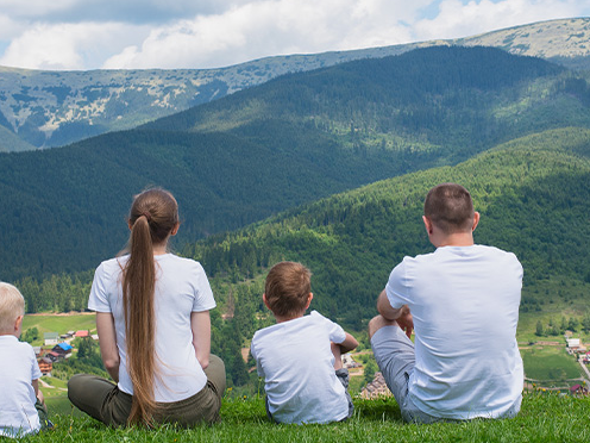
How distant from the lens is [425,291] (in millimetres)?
6336

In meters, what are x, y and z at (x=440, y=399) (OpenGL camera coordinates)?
(1.42, -1.74, -6.63)

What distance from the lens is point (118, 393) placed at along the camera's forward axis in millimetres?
6939

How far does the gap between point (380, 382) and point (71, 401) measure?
919cm

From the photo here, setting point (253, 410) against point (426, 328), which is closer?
point (426, 328)

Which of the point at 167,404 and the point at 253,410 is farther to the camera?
the point at 253,410

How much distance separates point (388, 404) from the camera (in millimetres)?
8477

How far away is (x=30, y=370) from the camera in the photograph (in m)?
6.66

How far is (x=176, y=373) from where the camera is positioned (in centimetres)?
668

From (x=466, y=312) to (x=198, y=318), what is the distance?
2.61m

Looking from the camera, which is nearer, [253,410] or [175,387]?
[175,387]

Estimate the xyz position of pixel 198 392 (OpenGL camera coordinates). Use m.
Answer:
(-0.98, -1.73, -6.83)

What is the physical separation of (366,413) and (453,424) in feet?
6.45

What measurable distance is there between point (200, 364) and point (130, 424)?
2.95 ft

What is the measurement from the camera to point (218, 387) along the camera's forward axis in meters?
7.40

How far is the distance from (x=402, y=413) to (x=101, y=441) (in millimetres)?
3216

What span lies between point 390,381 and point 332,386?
739mm

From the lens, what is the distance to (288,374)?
278 inches

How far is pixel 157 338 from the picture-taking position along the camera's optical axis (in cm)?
657

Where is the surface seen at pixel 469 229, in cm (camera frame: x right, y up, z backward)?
(167, -8, -649)

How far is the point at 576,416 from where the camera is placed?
7226 millimetres
